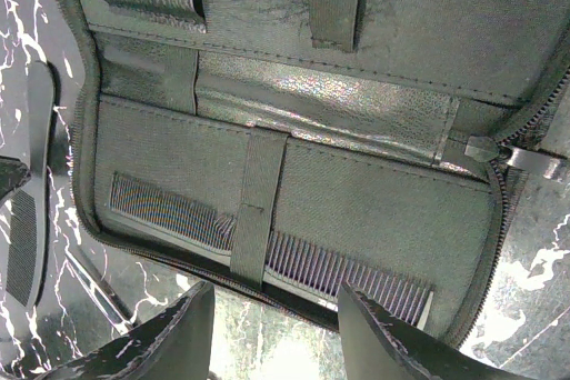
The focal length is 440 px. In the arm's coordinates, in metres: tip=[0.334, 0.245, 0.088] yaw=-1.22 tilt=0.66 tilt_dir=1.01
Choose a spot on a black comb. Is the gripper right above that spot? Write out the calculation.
Black comb: at (30, 202)
Spot straight below the gripper: (333, 232)
Offset right in the picture: about -0.226 m
Offset up in the picture: about -0.014 m (measured in the arm's xy plane; from this camera angle, the point appears above the landing spot)
Picture right, in the arm's axes = (cos(yaw), sin(yaw)) = (cos(-1.22), sin(-1.22)) = (0.344, -0.939)
Picture up, in the arm's axes = (-sin(yaw), cos(yaw)) = (0.939, 0.344)
Move = offset right * picture right + offset up * picture up = -0.226 * (0.344, -0.939) + (-0.014) * (0.939, 0.344) = (-0.091, 0.207) m
Target = tip + move = (0.334, 0.245) + (-0.091, 0.207) = (0.243, 0.452) m
Distance to move = sqrt((-0.091)^2 + 0.207^2) = 0.226 m
Lined up (within 0.02 m)? 0.226 >= 0.02, so no
